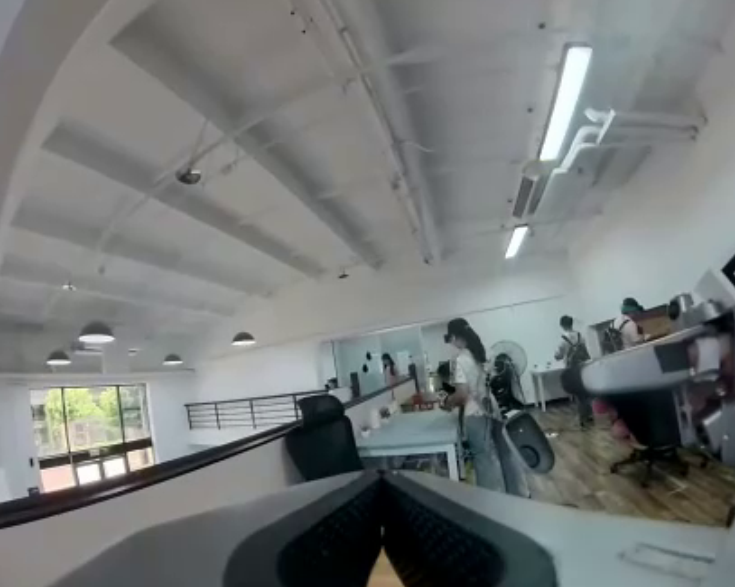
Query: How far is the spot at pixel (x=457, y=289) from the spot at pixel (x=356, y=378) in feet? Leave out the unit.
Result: 9.4
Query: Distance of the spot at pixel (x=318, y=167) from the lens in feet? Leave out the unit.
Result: 10.8
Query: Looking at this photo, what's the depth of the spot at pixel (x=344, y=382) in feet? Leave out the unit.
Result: 18.5
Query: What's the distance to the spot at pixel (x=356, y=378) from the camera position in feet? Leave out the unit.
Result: 18.3
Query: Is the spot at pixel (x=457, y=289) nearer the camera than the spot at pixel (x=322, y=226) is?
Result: No
